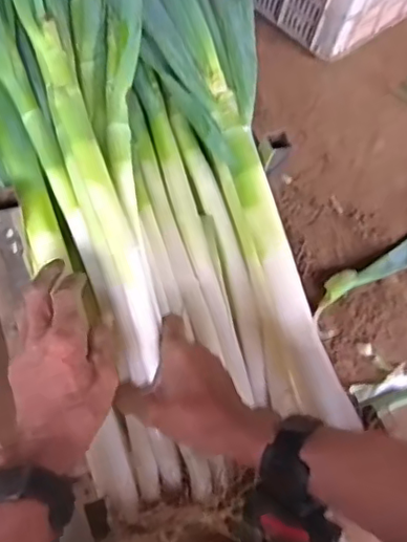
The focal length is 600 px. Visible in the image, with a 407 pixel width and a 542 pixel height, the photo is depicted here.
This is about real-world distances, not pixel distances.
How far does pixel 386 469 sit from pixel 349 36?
104.0 centimetres

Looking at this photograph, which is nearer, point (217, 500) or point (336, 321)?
point (217, 500)

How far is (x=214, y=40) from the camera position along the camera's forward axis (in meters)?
0.657

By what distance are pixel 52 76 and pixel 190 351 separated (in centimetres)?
27.7

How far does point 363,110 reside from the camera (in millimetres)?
1243

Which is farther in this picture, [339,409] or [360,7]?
[360,7]

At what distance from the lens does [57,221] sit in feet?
1.850

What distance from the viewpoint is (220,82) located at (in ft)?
2.096

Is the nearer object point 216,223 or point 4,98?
point 4,98

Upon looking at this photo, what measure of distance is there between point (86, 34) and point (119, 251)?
0.809 feet

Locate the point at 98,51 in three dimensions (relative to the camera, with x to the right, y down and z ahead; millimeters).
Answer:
(-109, -223, 604)

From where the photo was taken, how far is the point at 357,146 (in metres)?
1.225

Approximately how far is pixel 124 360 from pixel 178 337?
0.175 ft

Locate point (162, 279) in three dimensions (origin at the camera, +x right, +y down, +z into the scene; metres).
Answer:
(-0.044, 0.009, 0.607)

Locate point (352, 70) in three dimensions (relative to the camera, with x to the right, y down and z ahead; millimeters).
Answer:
(295, -404, 1255)

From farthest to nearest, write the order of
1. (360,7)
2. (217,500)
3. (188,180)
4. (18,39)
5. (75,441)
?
(360,7), (188,180), (18,39), (217,500), (75,441)

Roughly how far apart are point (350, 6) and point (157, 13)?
63.9cm

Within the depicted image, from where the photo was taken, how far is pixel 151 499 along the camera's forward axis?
1.722 feet

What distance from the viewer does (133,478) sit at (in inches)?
20.88

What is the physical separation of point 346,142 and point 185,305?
0.744 meters

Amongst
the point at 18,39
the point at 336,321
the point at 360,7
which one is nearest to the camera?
the point at 18,39

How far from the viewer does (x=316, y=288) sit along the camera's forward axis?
1060mm

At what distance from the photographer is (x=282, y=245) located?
59.9 cm
